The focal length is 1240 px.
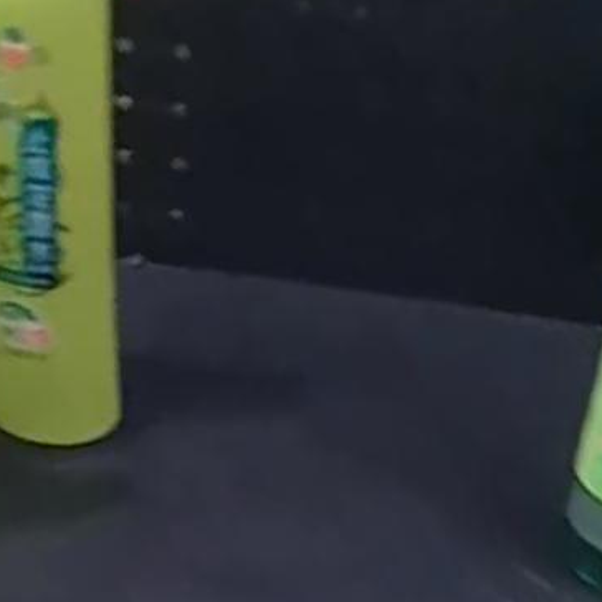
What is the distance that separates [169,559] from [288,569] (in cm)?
3.9

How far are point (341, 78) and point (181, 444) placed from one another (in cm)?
18.4

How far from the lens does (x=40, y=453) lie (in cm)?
44.8

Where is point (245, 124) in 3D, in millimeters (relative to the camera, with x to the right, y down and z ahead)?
(-24, -77, 561)

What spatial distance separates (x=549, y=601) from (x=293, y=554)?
0.09 m

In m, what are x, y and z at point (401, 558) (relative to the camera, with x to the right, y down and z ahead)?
(0.033, 0.085, 0.406)

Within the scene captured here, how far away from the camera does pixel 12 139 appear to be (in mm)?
405

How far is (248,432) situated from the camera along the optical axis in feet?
1.54

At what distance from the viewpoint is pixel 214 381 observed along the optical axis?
0.51 metres

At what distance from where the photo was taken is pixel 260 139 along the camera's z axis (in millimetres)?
564

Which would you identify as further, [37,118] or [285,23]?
[285,23]

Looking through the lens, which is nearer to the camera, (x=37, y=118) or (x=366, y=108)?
(x=37, y=118)

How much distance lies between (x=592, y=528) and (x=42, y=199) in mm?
210

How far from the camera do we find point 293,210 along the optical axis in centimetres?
57.5

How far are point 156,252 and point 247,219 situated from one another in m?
0.05

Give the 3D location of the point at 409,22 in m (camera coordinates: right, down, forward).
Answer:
(0.046, -0.116, 0.535)

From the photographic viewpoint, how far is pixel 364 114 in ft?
1.82

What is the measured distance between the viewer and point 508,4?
52.8 cm

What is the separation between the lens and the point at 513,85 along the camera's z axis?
545 mm

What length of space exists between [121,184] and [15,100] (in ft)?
0.60

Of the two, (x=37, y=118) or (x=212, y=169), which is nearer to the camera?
(x=37, y=118)
